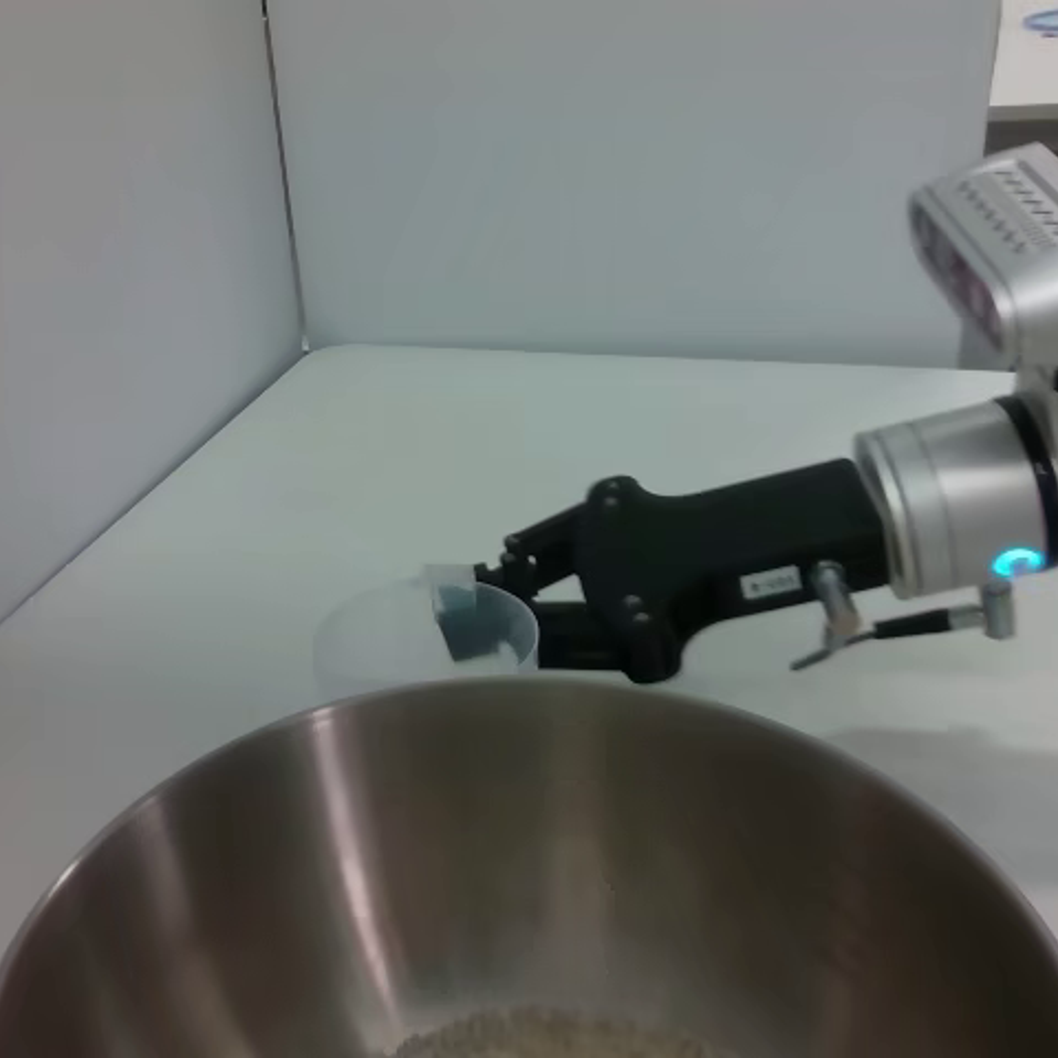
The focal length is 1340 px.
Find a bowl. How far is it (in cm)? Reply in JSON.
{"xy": [395, 865], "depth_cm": 36.7}
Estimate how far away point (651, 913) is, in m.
0.360
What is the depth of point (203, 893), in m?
0.340
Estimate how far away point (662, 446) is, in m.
0.691
